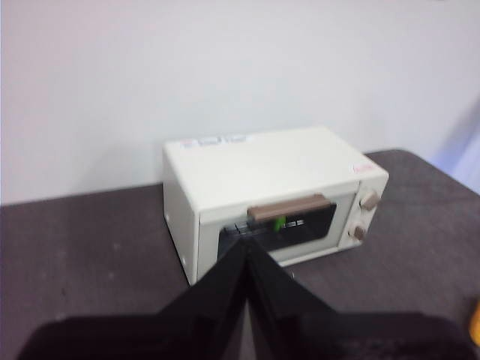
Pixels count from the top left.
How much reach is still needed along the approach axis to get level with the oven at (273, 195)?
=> approx. 37.2 cm
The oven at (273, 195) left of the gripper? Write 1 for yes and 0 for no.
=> 0
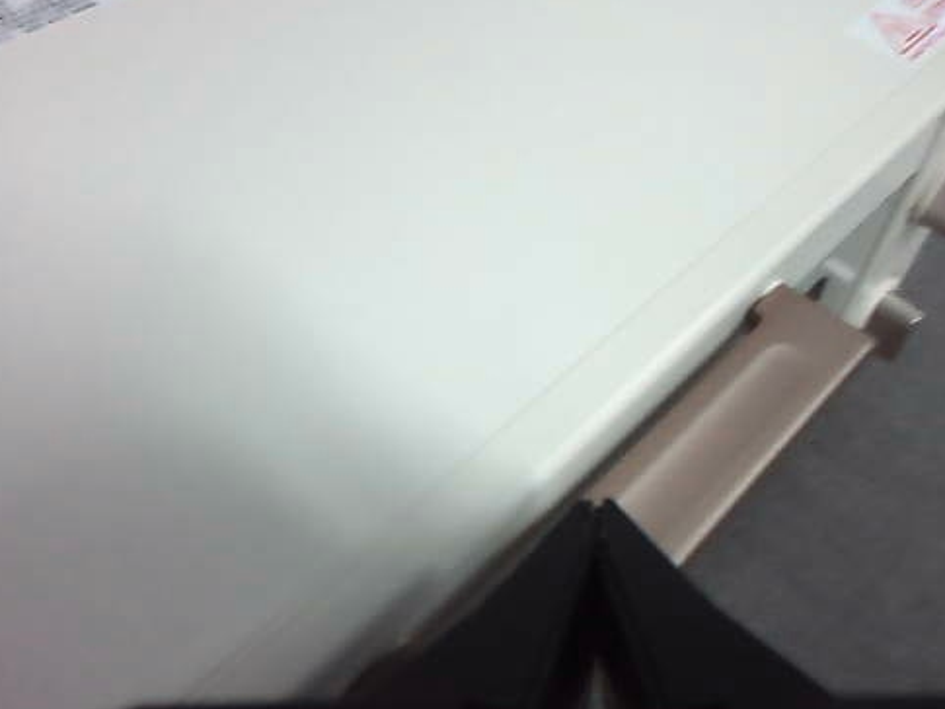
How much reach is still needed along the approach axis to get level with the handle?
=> approx. 6.8 cm
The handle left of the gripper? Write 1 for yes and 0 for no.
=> 0
